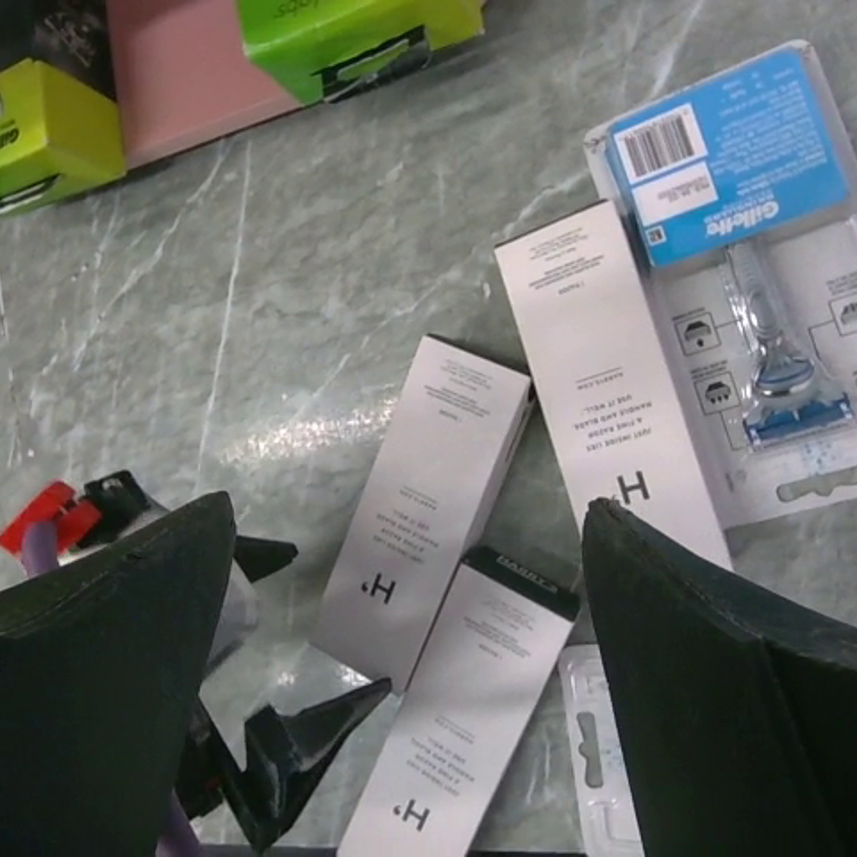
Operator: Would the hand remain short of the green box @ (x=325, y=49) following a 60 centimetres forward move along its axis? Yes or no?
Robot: no
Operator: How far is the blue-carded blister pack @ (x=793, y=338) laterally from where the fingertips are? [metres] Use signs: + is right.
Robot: 0.163
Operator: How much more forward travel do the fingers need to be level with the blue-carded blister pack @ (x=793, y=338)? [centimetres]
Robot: 14.2
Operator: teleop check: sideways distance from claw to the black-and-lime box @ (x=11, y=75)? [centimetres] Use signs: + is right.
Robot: -21.5
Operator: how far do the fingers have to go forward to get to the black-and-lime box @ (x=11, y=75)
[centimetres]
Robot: 29.1
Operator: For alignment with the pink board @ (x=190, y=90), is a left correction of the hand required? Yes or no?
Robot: yes
